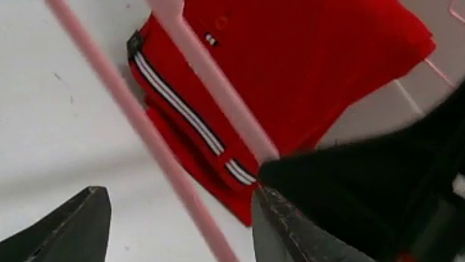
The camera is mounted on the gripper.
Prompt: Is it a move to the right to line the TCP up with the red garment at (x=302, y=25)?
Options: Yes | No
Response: Yes

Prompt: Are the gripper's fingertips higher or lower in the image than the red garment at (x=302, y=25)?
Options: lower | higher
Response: lower

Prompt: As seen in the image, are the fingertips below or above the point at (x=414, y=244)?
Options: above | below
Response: above

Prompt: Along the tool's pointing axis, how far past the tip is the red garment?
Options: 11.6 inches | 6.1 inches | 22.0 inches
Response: 11.6 inches

